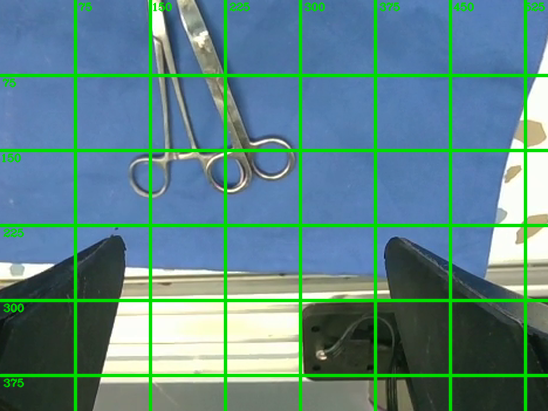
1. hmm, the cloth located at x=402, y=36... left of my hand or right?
right
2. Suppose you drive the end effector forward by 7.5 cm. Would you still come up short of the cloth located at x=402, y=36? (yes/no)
yes
